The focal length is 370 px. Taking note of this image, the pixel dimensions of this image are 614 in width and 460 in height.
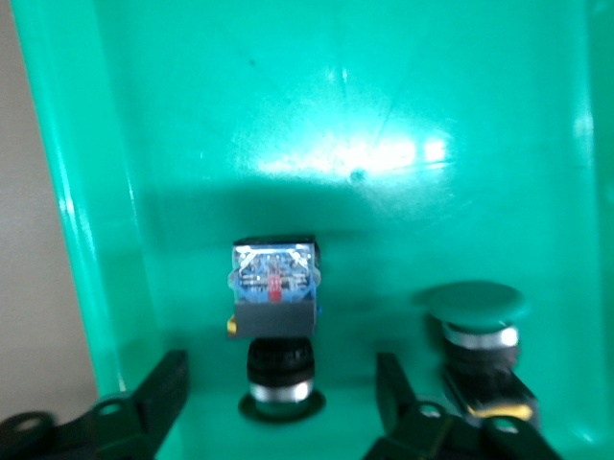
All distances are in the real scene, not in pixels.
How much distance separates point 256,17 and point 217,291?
12.7 cm

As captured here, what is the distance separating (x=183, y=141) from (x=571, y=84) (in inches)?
6.87

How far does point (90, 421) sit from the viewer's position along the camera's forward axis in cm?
10.4

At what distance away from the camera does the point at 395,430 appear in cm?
9.9

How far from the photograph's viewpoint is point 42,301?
0.596ft

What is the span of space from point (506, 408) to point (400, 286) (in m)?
0.064

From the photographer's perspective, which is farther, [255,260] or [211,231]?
[211,231]

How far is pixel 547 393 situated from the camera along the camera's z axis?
178 millimetres

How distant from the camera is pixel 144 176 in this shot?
0.173 metres

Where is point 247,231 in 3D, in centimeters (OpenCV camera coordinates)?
(-2.9, 0.0, 17.4)

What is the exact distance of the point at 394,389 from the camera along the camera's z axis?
0.122 m

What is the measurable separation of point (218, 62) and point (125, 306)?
117 millimetres

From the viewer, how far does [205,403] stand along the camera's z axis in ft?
0.605

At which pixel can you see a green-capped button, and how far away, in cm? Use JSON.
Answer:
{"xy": [273, 317], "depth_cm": 15.1}

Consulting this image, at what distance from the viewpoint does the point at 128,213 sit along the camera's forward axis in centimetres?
17.1

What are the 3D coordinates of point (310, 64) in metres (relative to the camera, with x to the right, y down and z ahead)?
(0.000, -0.074, 0.165)

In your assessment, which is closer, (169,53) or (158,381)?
(158,381)
